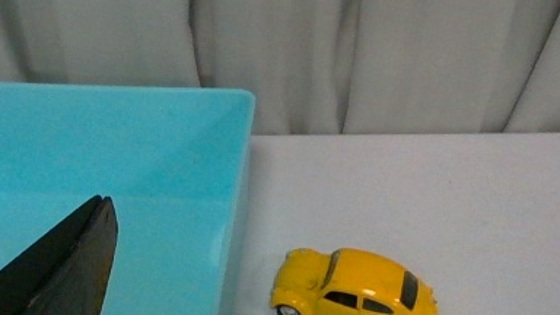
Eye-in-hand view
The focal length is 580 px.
Prompt: left/right + up/down from the tool axis to the toy at x=355, y=296
Answer in centimeters. Answer in JSON. Use signs: + is right and up.
Response: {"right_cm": 3.1, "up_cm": -21.8}

Prompt: please estimate depth for the toy at x=355, y=296
Answer in centimeters. Answer in JSON.
Response: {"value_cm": 34.9}

